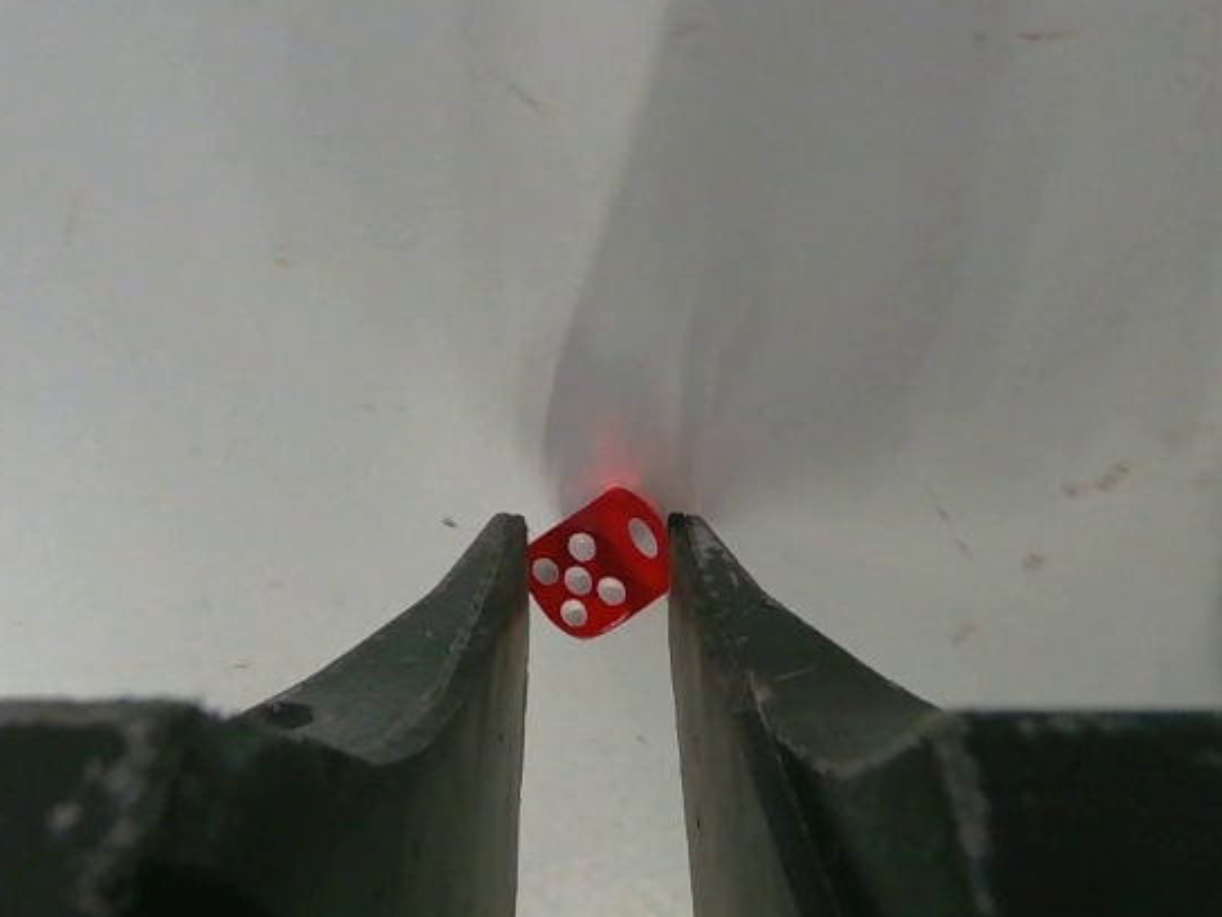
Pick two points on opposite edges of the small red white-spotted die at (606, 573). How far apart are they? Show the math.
Real span ~ 1.8 cm
Opposite edges: (570, 518), (633, 613)
Span in the image = sqrt((633 - 570)**2 + (613 - 518)**2) = 114 px
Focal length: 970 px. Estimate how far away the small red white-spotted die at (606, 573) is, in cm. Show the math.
Depth = focal length * real span / span in the image = 970 * 1.8 / 114 = 15.3 cm
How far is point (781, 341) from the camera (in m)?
0.14
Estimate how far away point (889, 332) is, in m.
0.14
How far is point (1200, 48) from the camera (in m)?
0.12
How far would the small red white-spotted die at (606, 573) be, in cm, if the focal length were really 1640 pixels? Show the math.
Depth = focal length * real span / span in the image = 1640 * 1.8 / 114 = 25.9 cm
